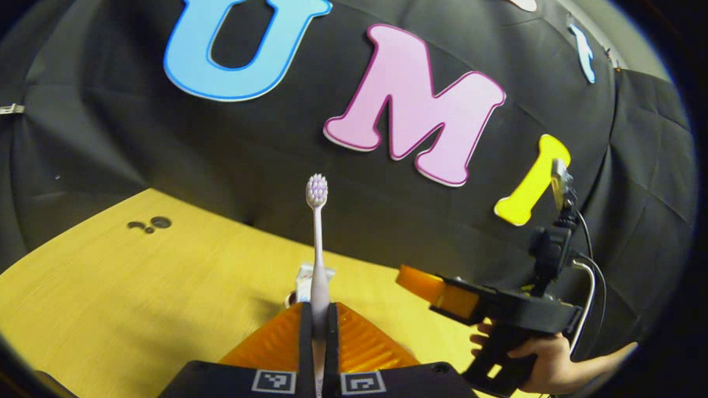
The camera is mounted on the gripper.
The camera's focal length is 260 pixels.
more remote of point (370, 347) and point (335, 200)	Point (335, 200)
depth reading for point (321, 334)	0.111 metres
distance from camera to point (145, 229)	0.409 metres
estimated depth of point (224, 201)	0.577 metres
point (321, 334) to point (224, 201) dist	0.567 metres
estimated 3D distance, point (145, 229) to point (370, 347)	0.565 metres
